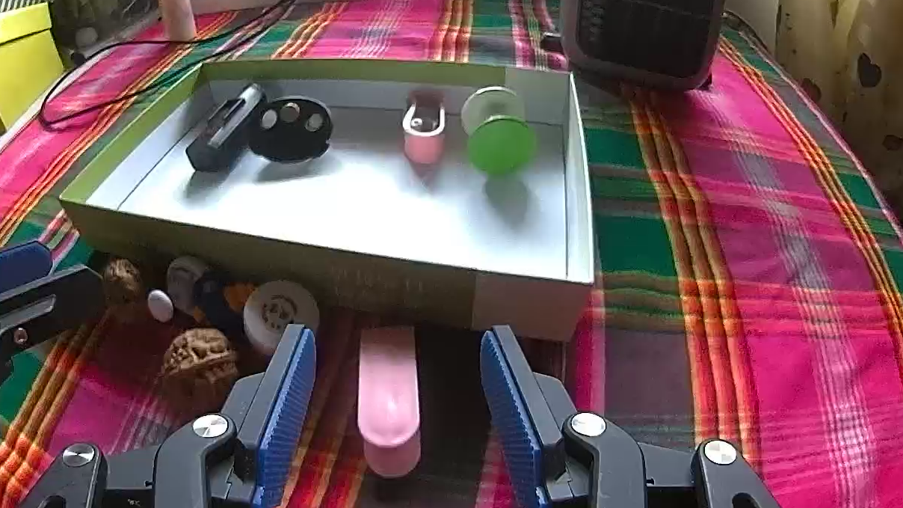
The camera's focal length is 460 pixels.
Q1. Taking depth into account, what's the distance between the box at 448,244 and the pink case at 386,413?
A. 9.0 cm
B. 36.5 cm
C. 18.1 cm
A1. A

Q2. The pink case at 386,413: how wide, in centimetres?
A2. 1.7 cm.

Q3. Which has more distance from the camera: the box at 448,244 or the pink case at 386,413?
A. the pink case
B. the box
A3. B

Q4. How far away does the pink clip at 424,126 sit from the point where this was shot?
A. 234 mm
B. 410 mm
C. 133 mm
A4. A

